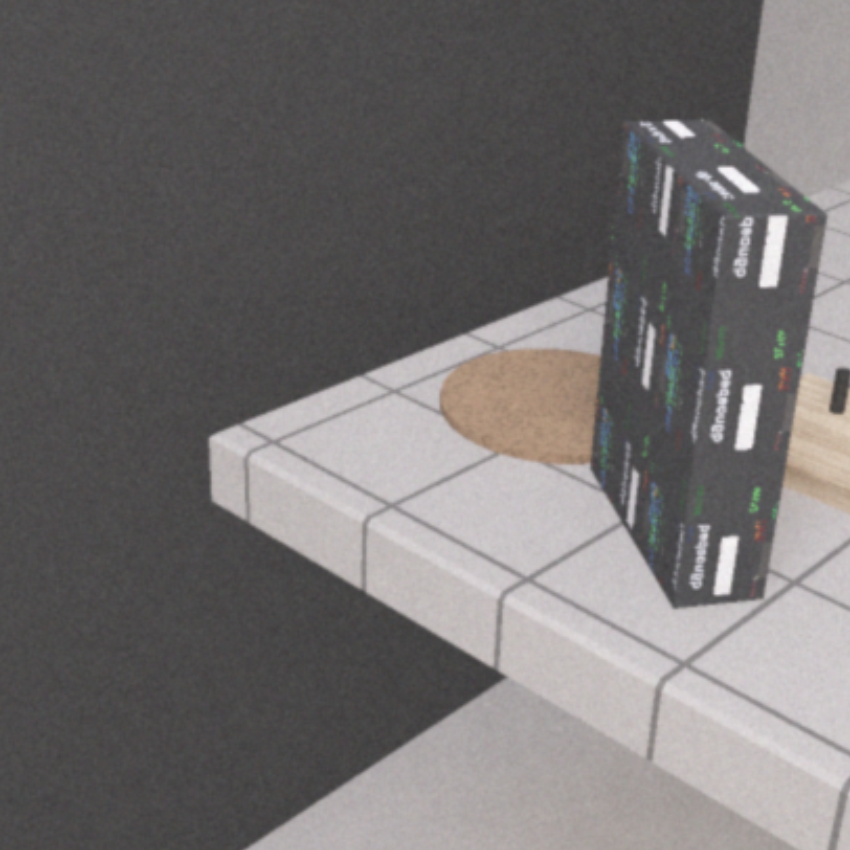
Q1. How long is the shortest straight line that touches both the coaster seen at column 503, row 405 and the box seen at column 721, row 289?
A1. 0.5 cm.

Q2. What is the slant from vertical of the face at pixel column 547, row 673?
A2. 0°.

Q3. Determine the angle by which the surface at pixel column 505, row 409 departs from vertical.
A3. 90°.

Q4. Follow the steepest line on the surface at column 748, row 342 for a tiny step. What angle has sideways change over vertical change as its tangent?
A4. 0°.

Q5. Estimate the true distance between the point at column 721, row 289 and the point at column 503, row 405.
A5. 16.8 cm.

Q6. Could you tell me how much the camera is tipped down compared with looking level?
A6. 28°.

